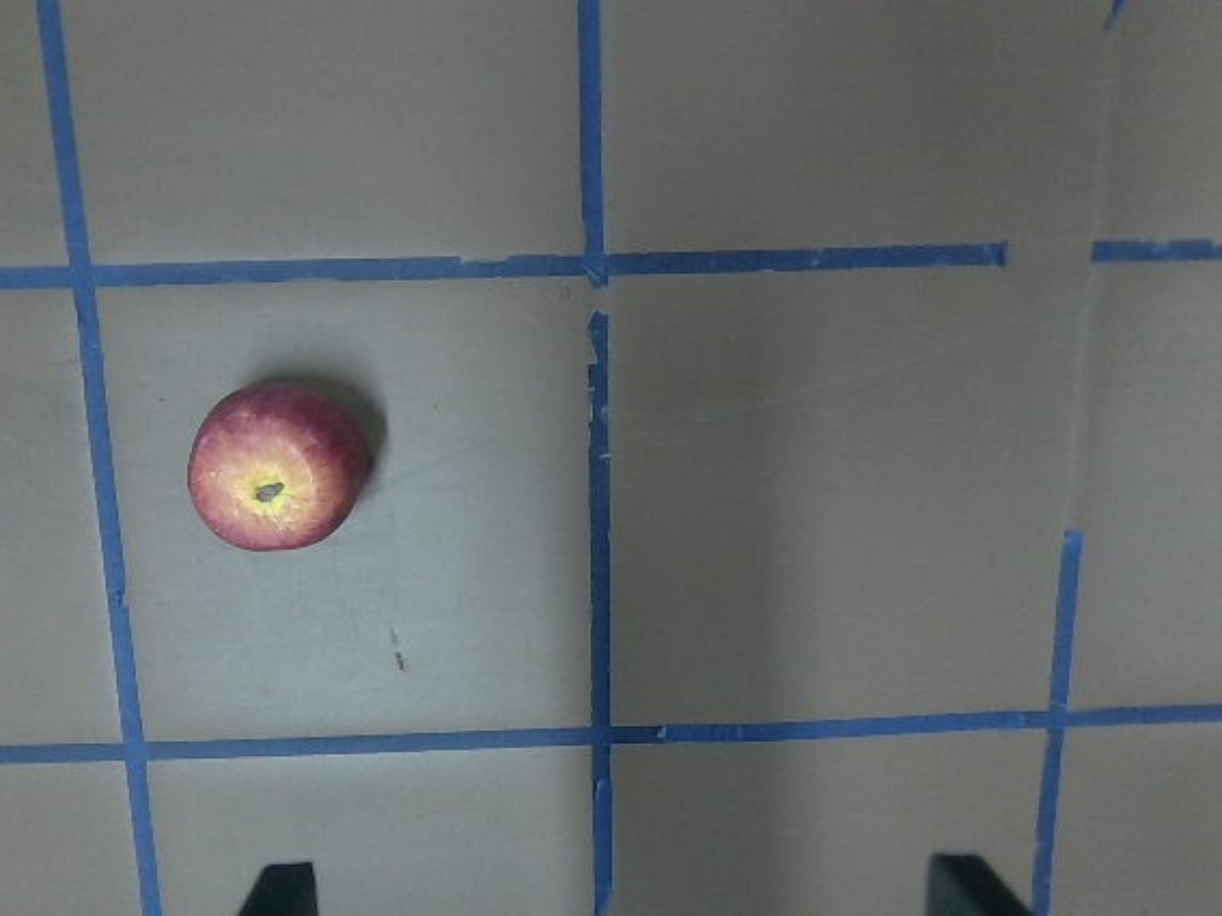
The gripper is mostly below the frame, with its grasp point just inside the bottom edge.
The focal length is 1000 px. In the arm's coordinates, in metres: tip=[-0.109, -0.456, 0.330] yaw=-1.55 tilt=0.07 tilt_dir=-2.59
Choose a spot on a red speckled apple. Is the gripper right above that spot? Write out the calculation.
Red speckled apple: pixel (281, 462)
Where the gripper would land: (542, 518)
Offset right in the picture ≈ -0.111 m
Offset up in the picture ≈ 0.038 m
Picture right, in the arm's axes = (cos(yaw), sin(yaw)) = (cos(-1.55), sin(-1.55)) = (0.021, -1.000)
Picture up, in the arm's axes = (-sin(yaw), cos(yaw)) = (1.000, 0.021)
Move = offset right · picture right + offset up · picture up = -0.111 · (0.021, -1.000) + 0.038 · (1.000, 0.021) = (0.036, 0.112) m
Target = tip + move = (-0.109, -0.456) + (0.036, 0.112) = (-0.073, -0.344) m
Length of the move = √(0.036² + 0.112²) = 0.118 m
Lined up (within 0.02 m)? 0.118 ≥ 0.02, so no
